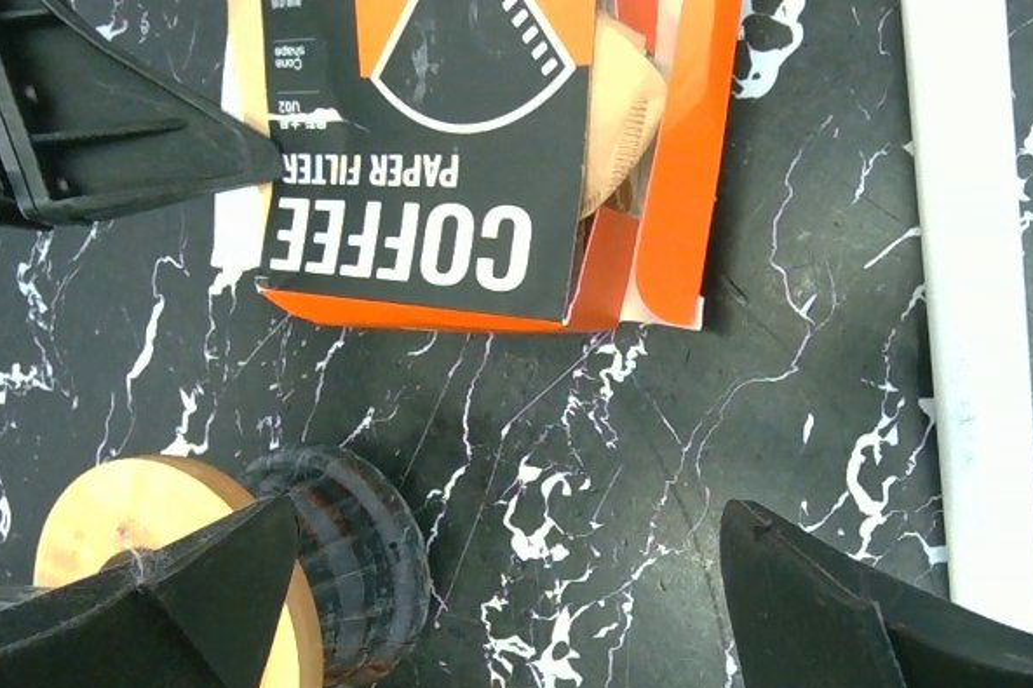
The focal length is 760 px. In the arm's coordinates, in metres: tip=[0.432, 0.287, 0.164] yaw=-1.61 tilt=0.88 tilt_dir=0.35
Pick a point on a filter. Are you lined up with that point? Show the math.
Filter: at (476, 61)
Going straight down, the gripper lands at: (677, 445)
Gap right in the image ≈ -0.049 m
Gap up in the image ≈ 0.124 m
Image right, in the arm's axes = (cos(yaw), sin(yaw)) = (cos(-1.61), sin(-1.61)) = (-0.039, -0.999)
Image up, in the arm's axes = (-sin(yaw), cos(yaw)) = (0.999, -0.039)
Move = gap right × image right + gap up × image up = -0.049 × (-0.039, -0.999) + 0.124 × (0.999, -0.039) = (0.126, 0.044) m
New position = tip + move = (0.432, 0.287) + (0.126, 0.044) = (0.558, 0.331) m
Length of the move = √(0.126² + 0.044²) = 0.133 m
Lined up (within 0.02 m)? 0.133 ≥ 0.02, so no
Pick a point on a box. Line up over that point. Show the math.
Box: at (418, 96)
Going straight down, the gripper lands at: (677, 445)
Gap right in the image ≈ -0.072 m
Gap up in the image ≈ 0.117 m
Image right, in the arm's axes = (cos(yaw), sin(yaw)) = (cos(-1.61), sin(-1.61)) = (-0.039, -0.999)
Image up, in the arm's axes = (-sin(yaw), cos(yaw)) = (0.999, -0.039)
Move = gap right × image right + gap up × image up = -0.072 × (-0.039, -0.999) + 0.117 × (0.999, -0.039) = (0.120, 0.067) m
New position = tip + move = (0.432, 0.287) + (0.120, 0.067) = (0.552, 0.354) m
Length of the move = √(0.120² + 0.067²) = 0.137 m
Lined up to begin with (within 0.02 m)? 0.137 ≥ 0.02, so no
